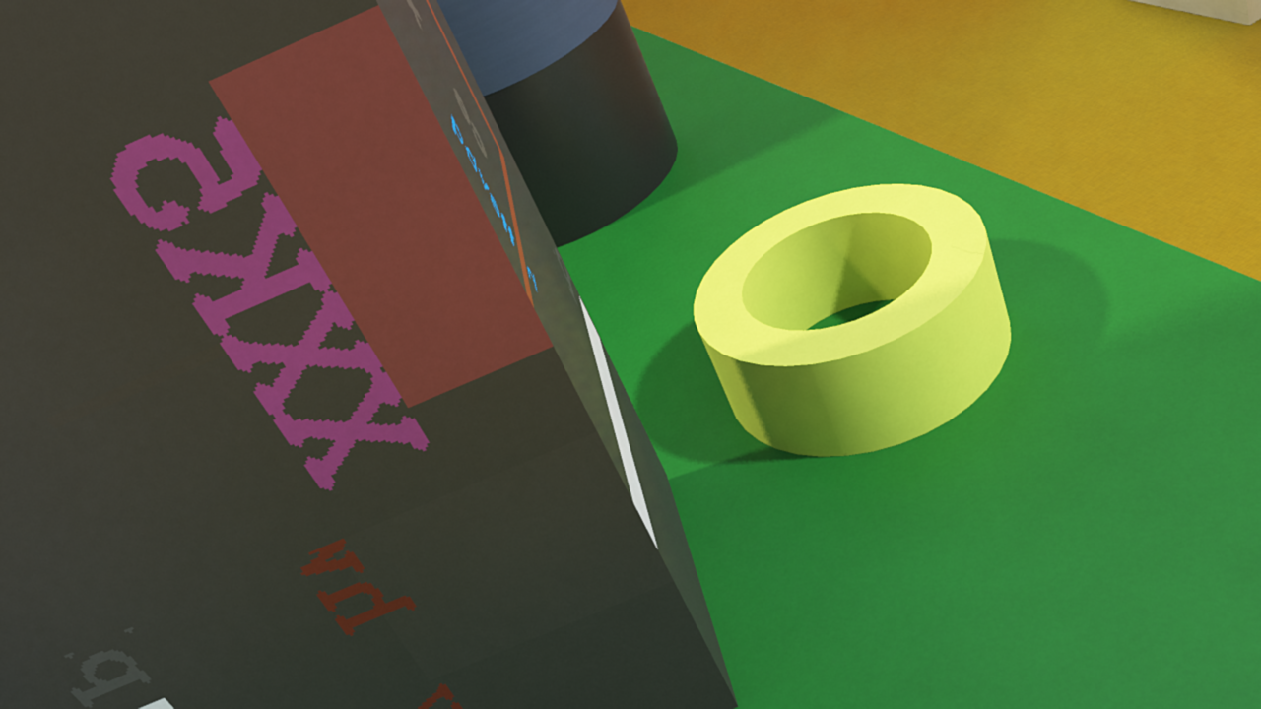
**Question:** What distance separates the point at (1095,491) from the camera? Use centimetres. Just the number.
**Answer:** 17.8

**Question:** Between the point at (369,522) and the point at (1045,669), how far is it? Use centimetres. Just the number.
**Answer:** 8.4

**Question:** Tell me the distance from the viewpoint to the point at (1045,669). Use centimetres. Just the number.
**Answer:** 15.9

